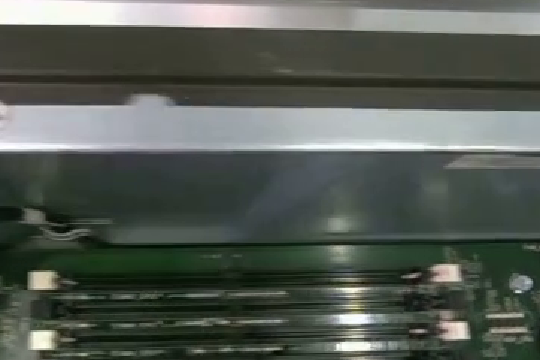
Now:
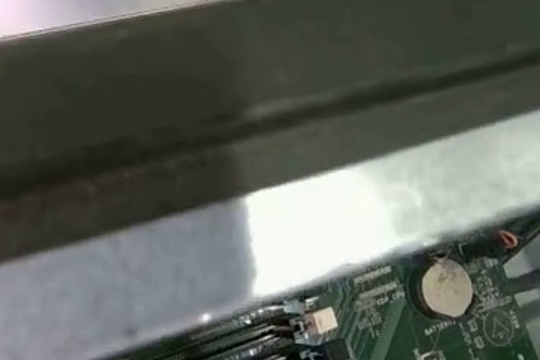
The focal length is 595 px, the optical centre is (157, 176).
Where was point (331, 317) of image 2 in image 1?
[465, 330]
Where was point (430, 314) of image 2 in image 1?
out of view
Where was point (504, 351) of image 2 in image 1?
out of view
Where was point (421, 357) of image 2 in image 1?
out of view
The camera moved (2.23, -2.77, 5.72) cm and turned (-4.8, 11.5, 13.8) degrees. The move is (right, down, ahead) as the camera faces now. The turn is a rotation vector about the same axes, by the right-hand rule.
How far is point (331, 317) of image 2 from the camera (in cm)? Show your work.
Match in image 1: (465, 330)
Lens distortion: small
Corrected for the turn = (465, 330) rotated by (4.8, -11.5, -13.8) degrees = (343, 211)
Parallax in y = 211 - 317 = -106 px
Pixels from centre = 211 - 176 = 35 px
Depth = (focal length × move down - pixels from centre × move ahead) / parallax = (595 × (-2.77) - 35 × 5.72) / (-106) = (-1648.15 - 200.2) / (-106) = -1848.35 / (-106) = 17.4 cm
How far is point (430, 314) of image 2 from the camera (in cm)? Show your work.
Match in image 1: out of view, so can't triangulate
Estimated depth ≈ 19.8 cm
